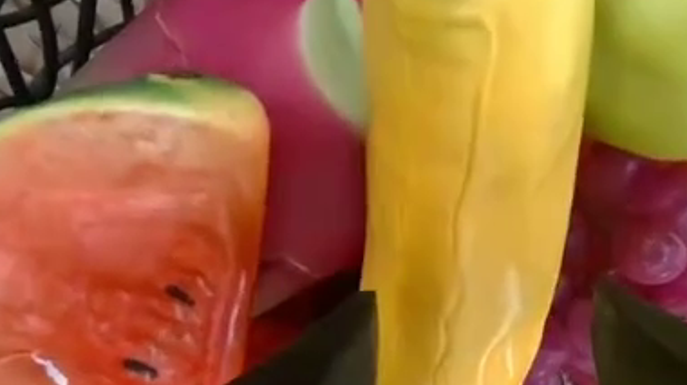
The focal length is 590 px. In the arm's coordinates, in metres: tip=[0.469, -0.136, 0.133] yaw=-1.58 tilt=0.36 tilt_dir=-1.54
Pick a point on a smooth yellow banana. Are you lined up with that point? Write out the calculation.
Smooth yellow banana: at (465, 196)
Where the gripper would land: (482, 314)
Error right in the image ≈ -0.005 m
Error up in the image ≈ 0.024 m
Image right, in the arm's axes = (cos(yaw), sin(yaw)) = (cos(-1.58), sin(-1.58)) = (-0.009, -1.000)
Image up, in the arm's axes = (-sin(yaw), cos(yaw)) = (1.000, -0.009)
Move = error right × image right + error up × image up = -0.005 × (-0.009, -1.000) + 0.024 × (1.000, -0.009) = (0.024, 0.005) m
Goal = tip + move = (0.469, -0.136) + (0.024, 0.005) = (0.493, -0.131) m
Length of the move = √(0.024² + 0.005²) = 0.025 m
Lined up (within 0.02 m)? 0.025 ≥ 0.02, so no
